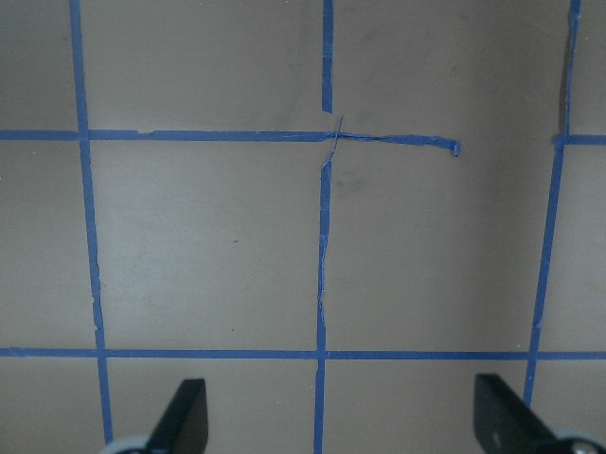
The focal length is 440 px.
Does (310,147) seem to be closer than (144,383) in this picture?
Yes

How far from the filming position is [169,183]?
1.484ft

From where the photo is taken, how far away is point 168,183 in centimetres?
45.3

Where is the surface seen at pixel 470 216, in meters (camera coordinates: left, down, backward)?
(-0.174, -0.013, -0.461)

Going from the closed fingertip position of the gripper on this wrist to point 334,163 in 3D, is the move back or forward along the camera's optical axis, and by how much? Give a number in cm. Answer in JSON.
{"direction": "forward", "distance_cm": 28.9}

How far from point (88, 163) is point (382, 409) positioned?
418mm

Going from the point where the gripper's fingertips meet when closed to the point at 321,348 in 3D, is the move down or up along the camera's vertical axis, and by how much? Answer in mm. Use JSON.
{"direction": "down", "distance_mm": 76}

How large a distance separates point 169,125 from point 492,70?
1.064 ft

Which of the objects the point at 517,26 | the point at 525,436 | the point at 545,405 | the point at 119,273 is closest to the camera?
the point at 525,436

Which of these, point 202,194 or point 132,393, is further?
point 132,393

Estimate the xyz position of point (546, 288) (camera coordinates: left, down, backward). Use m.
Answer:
(-0.264, 0.065, -0.478)

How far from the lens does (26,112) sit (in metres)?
0.437

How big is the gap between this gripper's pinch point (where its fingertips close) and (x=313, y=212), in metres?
0.308

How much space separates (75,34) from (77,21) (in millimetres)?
12

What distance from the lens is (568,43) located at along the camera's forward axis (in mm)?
426

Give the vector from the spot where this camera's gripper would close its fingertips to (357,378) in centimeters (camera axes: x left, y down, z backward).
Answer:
(-4.8, 11.3, -33.8)

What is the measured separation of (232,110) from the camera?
17.23 inches

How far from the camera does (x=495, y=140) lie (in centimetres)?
44.5

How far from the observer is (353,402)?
0.505 metres

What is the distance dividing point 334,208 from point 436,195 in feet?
0.351

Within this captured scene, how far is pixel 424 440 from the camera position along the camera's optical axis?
515mm

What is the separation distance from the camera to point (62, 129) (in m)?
0.441

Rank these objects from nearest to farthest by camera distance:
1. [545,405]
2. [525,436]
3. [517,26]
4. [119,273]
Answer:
[525,436], [517,26], [119,273], [545,405]

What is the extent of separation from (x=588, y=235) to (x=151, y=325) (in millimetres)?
482

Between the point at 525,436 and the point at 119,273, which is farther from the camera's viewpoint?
the point at 119,273

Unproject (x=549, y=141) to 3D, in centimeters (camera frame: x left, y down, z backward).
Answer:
(-25.0, -8.9, -44.6)

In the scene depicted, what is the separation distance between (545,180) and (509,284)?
4.57 inches
